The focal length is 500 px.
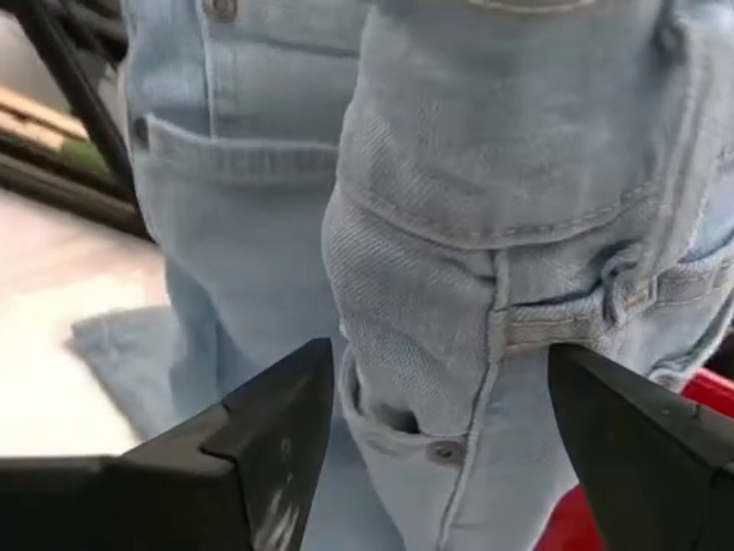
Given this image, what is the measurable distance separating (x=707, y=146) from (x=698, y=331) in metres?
0.054

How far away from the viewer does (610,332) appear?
0.333 feet

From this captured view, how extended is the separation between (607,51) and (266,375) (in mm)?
79

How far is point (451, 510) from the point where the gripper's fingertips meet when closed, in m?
0.048

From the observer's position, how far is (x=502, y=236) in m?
0.092

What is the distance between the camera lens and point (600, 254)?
97 millimetres

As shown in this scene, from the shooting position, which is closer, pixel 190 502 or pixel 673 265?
pixel 190 502

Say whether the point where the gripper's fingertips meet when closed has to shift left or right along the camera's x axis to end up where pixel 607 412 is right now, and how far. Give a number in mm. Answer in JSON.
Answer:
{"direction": "right", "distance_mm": 23}

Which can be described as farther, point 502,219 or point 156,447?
point 502,219

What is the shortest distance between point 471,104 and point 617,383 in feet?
0.174

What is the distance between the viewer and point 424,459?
4.75 inches

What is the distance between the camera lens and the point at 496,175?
0.089 m

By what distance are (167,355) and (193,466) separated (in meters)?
0.418

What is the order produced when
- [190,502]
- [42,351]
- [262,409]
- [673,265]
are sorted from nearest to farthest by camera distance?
[190,502] < [262,409] < [673,265] < [42,351]

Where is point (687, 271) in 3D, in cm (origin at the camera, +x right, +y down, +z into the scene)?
(7.1, -0.1, 10.5)

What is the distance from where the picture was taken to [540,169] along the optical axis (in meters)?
0.088

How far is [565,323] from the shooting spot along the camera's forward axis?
0.099 meters

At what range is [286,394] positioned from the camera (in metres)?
0.077

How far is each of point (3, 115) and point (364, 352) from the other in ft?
1.932

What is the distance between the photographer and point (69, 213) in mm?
497

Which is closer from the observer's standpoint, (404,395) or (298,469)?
(298,469)

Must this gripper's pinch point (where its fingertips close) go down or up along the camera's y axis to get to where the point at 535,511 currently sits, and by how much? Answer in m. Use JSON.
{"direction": "down", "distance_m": 0.044}

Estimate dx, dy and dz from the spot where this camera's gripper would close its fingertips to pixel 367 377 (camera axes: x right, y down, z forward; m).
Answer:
(-0.017, 0.005, 0.007)

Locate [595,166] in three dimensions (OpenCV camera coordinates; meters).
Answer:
(0.042, -0.020, 0.089)

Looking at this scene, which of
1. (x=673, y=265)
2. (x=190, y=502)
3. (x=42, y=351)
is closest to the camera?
(x=190, y=502)

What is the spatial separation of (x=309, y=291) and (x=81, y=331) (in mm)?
348

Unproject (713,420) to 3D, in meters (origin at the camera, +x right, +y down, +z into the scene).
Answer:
(0.049, 0.020, 0.066)
